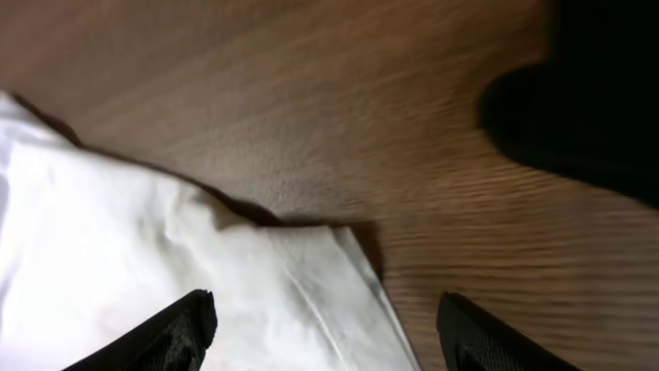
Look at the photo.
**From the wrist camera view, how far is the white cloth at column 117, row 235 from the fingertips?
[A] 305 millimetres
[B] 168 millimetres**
B

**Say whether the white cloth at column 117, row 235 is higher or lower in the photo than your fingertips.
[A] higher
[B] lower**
A

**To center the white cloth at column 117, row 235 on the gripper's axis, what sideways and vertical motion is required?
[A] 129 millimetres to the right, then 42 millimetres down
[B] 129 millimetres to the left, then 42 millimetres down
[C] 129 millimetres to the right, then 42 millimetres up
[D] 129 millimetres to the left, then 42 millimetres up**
B

